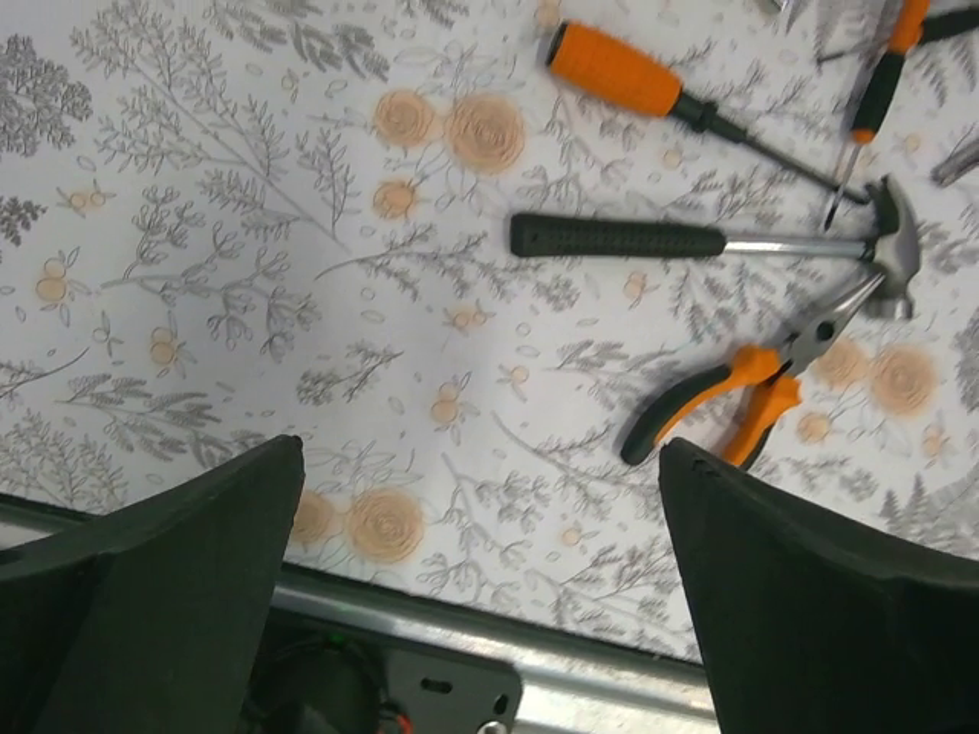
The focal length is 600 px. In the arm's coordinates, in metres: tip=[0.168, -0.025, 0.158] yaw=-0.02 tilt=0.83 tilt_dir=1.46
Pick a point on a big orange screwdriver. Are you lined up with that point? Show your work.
Big orange screwdriver: pixel (586, 57)
Where the gripper would land, going straight down: (455, 395)
Gap right in the picture: about 0.060 m
Gap up in the picture: about 0.157 m
Picture right, in the arm's axes = (cos(yaw), sin(yaw)) = (cos(-0.02), sin(-0.02)) = (1.000, -0.020)
Picture up, in the arm's axes = (-sin(yaw), cos(yaw)) = (0.020, 1.000)
Move = gap right * picture right + gap up * picture up = 0.060 * (1.000, -0.020) + 0.157 * (0.020, 1.000) = (0.063, 0.156) m
New position = tip + move = (0.168, -0.025) + (0.063, 0.156) = (0.231, 0.131) m
Length of the move = sqrt(0.063^2 + 0.156^2) = 0.168 m
Lined up (within 0.02 m)? 0.168 >= 0.02, so no
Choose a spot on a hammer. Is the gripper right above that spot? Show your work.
Hammer: pixel (539, 236)
Where the gripper would land, going straight down: (455, 395)
Gap right in the picture: about 0.039 m
Gap up in the picture: about 0.077 m
Picture right, in the arm's axes = (cos(yaw), sin(yaw)) = (cos(-0.02), sin(-0.02)) = (1.000, -0.020)
Picture up, in the arm's axes = (-sin(yaw), cos(yaw)) = (0.020, 1.000)
Move = gap right * picture right + gap up * picture up = 0.039 * (1.000, -0.020) + 0.077 * (0.020, 1.000) = (0.041, 0.076) m
New position = tip + move = (0.168, -0.025) + (0.041, 0.076) = (0.209, 0.051) m
Length of the move = sqrt(0.041^2 + 0.076^2) = 0.086 m
Lined up (within 0.02 m)? 0.086 >= 0.02, so no
